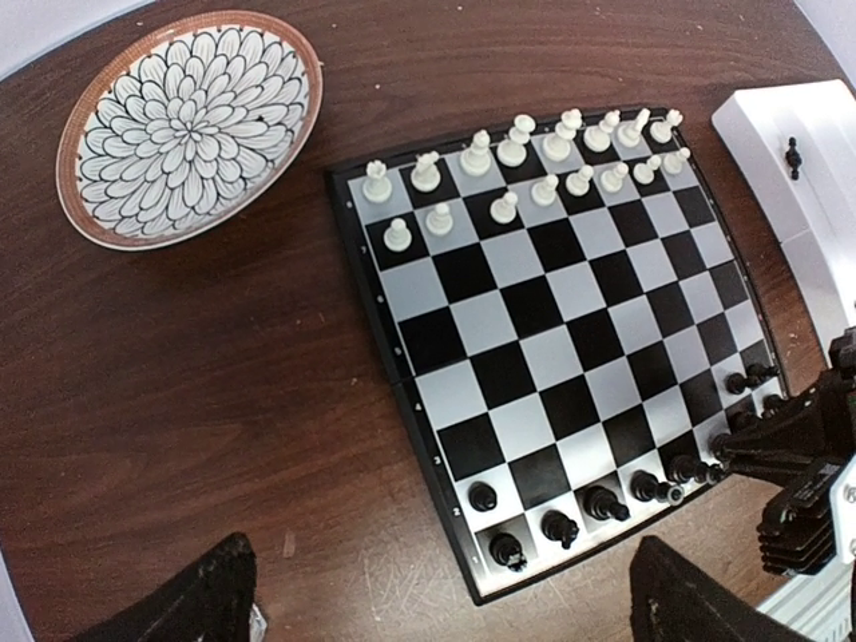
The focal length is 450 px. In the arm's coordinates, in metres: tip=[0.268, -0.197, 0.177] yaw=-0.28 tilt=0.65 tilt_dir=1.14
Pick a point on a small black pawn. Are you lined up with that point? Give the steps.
Small black pawn: pixel (557, 527)
Where the gripper would land if it went straight down: (413, 485)
Error right in the image: about 0.081 m
Error up in the image: about -0.025 m
Image right, in the arm's axes = (cos(yaw), sin(yaw)) = (cos(-0.28), sin(-0.28)) = (0.961, -0.276)
Image up, in the arm's axes = (-sin(yaw), cos(yaw)) = (0.276, 0.961)
Move = error right * image right + error up * image up = 0.081 * (0.961, -0.276) + (-0.025) * (0.276, 0.961) = (0.071, -0.046) m
Target = tip + move = (0.268, -0.197) + (0.071, -0.046) = (0.339, -0.243) m
Length of the move = sqrt(0.071^2 + (-0.046)^2) = 0.085 m
Lined up (within 0.02 m)? 0.085 >= 0.02, so no
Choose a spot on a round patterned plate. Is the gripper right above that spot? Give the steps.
Round patterned plate: pixel (185, 127)
Where the gripper would land if it went straight down: (413, 485)
Error right in the image: about -0.175 m
Error up in the image: about 0.238 m
Image right, in the arm's axes = (cos(yaw), sin(yaw)) = (cos(-0.28), sin(-0.28)) = (0.961, -0.276)
Image up, in the arm's axes = (-sin(yaw), cos(yaw)) = (0.276, 0.961)
Move = error right * image right + error up * image up = -0.175 * (0.961, -0.276) + 0.238 * (0.276, 0.961) = (-0.102, 0.277) m
Target = tip + move = (0.268, -0.197) + (-0.102, 0.277) = (0.166, 0.080) m
Length of the move = sqrt((-0.102)^2 + 0.277^2) = 0.295 m
Lined up (within 0.02 m)? 0.295 >= 0.02, so no
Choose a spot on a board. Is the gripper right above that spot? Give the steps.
Board: pixel (563, 344)
Where the gripper would land if it went straight down: (413, 485)
Error right in the image: about 0.088 m
Error up in the image: about 0.082 m
Image right, in the arm's axes = (cos(yaw), sin(yaw)) = (cos(-0.28), sin(-0.28)) = (0.961, -0.276)
Image up, in the arm's axes = (-sin(yaw), cos(yaw)) = (0.276, 0.961)
Move = error right * image right + error up * image up = 0.088 * (0.961, -0.276) + 0.082 * (0.276, 0.961) = (0.107, 0.055) m
Target = tip + move = (0.268, -0.197) + (0.107, 0.055) = (0.375, -0.142) m
Length of the move = sqrt(0.107^2 + 0.055^2) = 0.120 m
Lined up (within 0.02 m)? 0.120 >= 0.02, so no
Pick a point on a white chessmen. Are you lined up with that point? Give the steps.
White chessmen: pixel (510, 153)
Where the gripper would land if it went straight down: (413, 485)
Error right in the image: about 0.058 m
Error up in the image: about 0.207 m
Image right, in the arm's axes = (cos(yaw), sin(yaw)) = (cos(-0.28), sin(-0.28)) = (0.961, -0.276)
Image up, in the arm's axes = (-sin(yaw), cos(yaw)) = (0.276, 0.961)
Move = error right * image right + error up * image up = 0.058 * (0.961, -0.276) + 0.207 * (0.276, 0.961) = (0.113, 0.183) m
Target = tip + move = (0.268, -0.197) + (0.113, 0.183) = (0.381, -0.014) m
Length of the move = sqrt(0.113^2 + 0.183^2) = 0.215 m
Lined up (within 0.02 m)? 0.215 >= 0.02, so no
